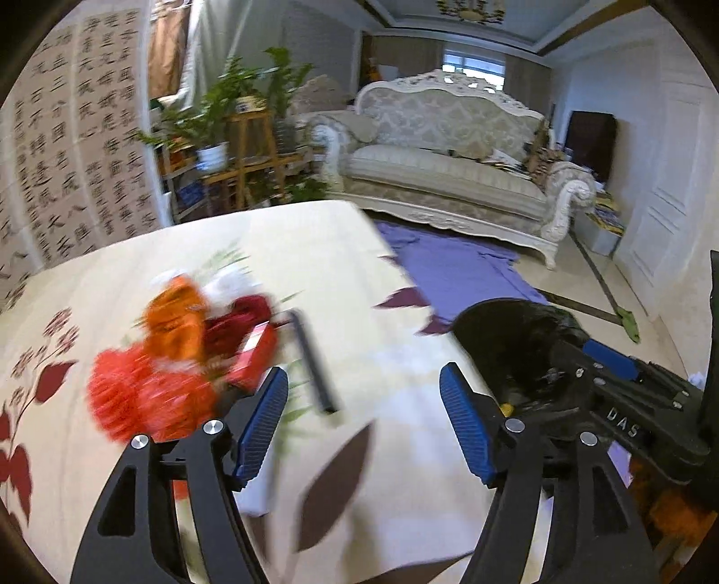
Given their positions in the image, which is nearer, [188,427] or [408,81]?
[188,427]

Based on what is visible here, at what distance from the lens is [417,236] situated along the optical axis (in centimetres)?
161.3

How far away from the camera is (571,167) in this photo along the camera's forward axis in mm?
1153

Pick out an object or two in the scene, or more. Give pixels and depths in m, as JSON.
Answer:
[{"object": "crumpled wrappers", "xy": [175, 354], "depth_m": 0.157}]

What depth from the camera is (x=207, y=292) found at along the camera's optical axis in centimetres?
20.1

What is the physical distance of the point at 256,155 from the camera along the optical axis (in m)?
1.207

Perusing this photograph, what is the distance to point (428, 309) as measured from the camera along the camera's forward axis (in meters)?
0.237

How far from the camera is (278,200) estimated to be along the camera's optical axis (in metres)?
1.464

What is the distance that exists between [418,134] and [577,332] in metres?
1.995

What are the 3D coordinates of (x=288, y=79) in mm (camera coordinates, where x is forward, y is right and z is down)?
(1062, -393, -1173)

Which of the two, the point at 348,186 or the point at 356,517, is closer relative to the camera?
the point at 356,517

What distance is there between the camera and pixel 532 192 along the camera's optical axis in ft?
4.231

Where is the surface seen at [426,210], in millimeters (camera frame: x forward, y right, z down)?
(1586, 383, -559)

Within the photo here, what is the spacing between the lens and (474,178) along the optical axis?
4.473 ft

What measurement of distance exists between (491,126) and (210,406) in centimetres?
228.5

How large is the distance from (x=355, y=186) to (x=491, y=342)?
59.40 inches

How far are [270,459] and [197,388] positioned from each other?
59mm

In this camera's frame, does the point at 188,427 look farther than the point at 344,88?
No
